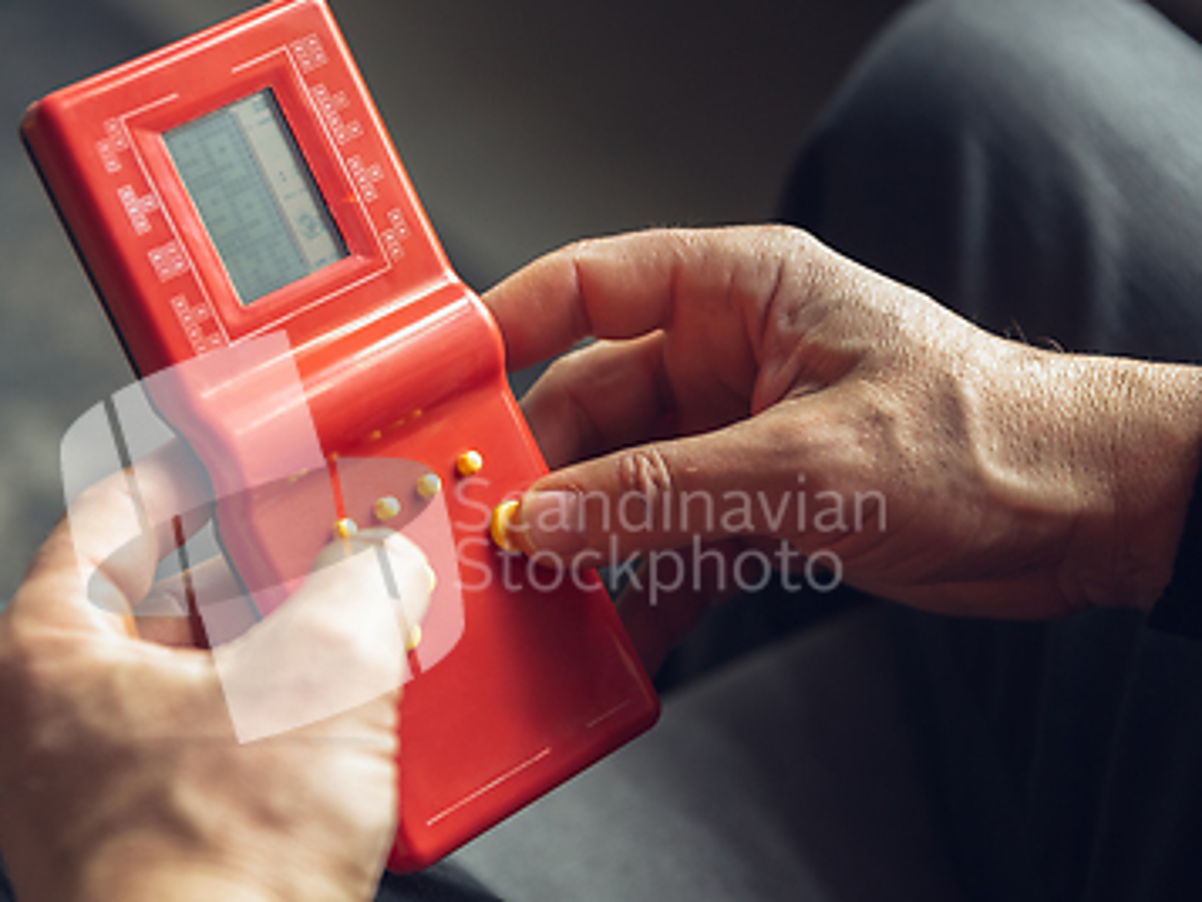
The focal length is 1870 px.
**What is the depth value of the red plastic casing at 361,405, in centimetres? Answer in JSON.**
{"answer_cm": 37.9}

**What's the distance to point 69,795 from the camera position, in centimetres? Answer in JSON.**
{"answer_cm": 30.9}

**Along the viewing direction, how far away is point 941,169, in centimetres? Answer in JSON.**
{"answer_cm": 44.2}

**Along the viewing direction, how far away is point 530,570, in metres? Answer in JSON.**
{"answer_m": 0.390}

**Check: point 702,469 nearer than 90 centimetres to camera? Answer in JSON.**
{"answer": true}

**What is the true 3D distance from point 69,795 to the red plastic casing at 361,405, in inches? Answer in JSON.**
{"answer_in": 4.2}

